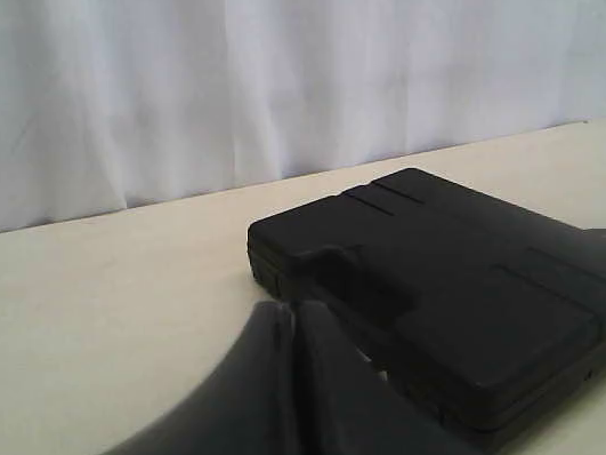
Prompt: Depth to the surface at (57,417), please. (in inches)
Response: 15.1 in

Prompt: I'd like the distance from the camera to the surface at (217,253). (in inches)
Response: 22.2 in

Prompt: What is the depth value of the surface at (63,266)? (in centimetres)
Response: 55.7 cm

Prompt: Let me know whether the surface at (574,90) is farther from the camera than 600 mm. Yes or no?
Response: yes

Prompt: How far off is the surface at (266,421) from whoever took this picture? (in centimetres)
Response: 7.1 cm

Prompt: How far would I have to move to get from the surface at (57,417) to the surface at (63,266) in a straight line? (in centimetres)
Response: 20.6 cm

